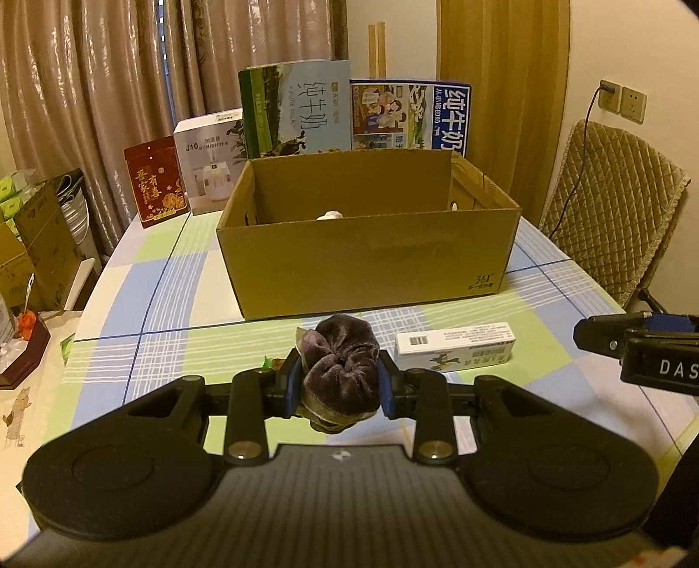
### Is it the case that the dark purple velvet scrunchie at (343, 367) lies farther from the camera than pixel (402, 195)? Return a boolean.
False

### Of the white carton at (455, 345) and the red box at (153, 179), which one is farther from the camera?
The red box is the more distant one.

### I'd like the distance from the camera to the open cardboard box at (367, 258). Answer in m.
Somewhere near 0.344 metres.

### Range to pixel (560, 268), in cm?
Close to 44.2 centimetres.

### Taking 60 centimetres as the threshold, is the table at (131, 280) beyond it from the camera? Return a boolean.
False

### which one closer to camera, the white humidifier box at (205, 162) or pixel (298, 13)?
The white humidifier box at (205, 162), I think.

